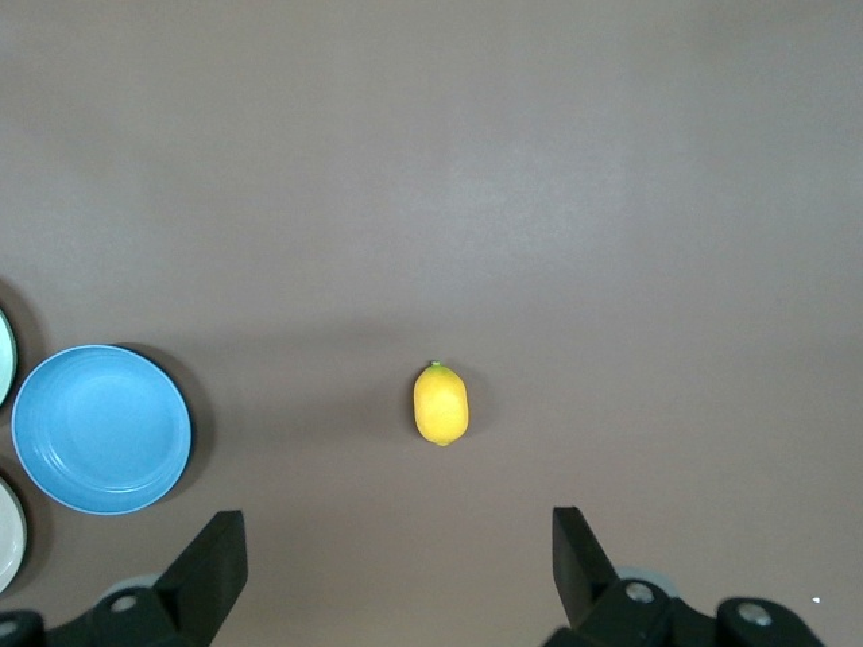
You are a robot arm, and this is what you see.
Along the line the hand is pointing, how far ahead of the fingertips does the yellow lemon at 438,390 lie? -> 38.8 centimeters.
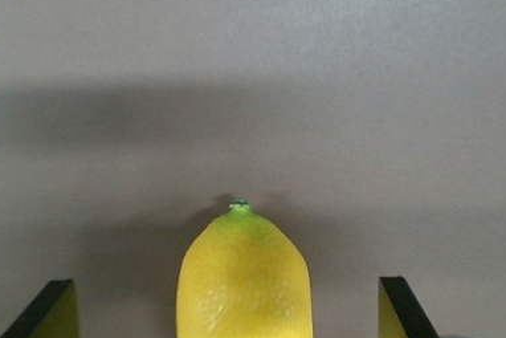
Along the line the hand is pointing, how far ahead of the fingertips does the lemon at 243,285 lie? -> 3.7 centimeters.
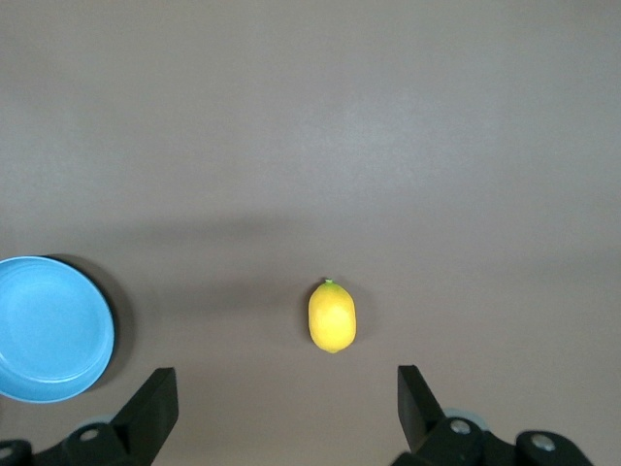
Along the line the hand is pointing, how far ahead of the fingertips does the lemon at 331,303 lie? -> 28.6 centimeters.
